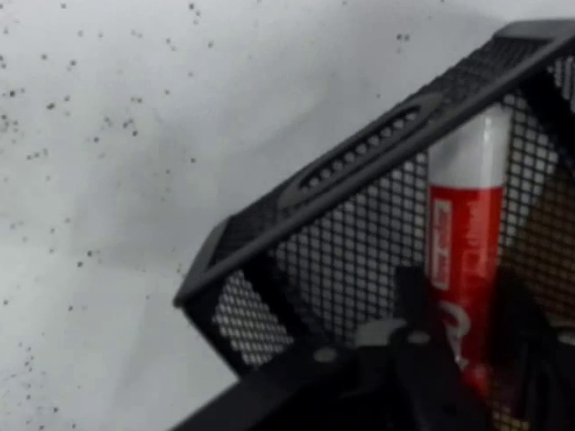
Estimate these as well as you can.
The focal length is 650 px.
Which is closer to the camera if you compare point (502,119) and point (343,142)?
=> It looks like point (502,119) is nearer.
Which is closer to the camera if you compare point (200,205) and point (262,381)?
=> It looks like point (262,381) is nearer.
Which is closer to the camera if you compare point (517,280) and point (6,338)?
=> It looks like point (517,280) is nearer.
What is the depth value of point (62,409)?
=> 0.211 m from the camera.
